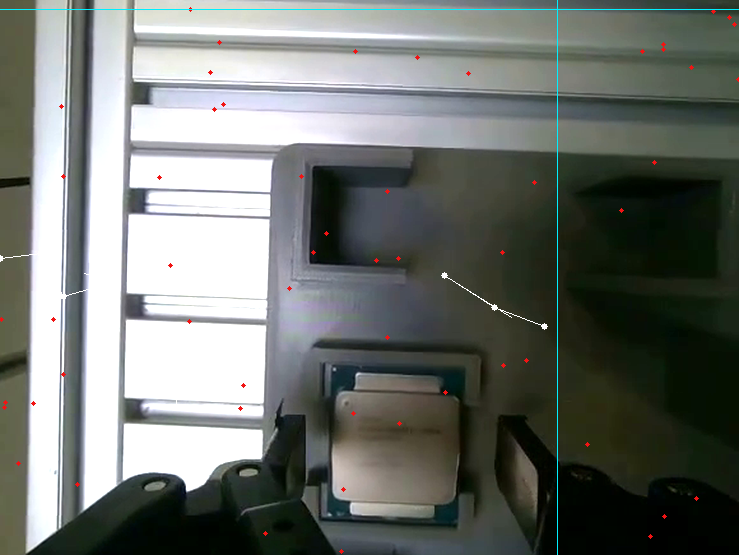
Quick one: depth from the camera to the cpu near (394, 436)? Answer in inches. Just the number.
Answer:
6.6
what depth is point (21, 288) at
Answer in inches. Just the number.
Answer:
40.6
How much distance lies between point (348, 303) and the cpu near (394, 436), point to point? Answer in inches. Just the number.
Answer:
1.9
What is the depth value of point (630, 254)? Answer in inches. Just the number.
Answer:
7.1
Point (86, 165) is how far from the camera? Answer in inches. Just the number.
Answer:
7.4
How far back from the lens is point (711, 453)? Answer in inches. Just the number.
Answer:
7.2
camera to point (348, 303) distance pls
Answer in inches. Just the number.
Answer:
7.1
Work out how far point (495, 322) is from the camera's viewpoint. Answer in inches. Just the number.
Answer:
7.1
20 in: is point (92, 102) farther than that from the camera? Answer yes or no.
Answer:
No
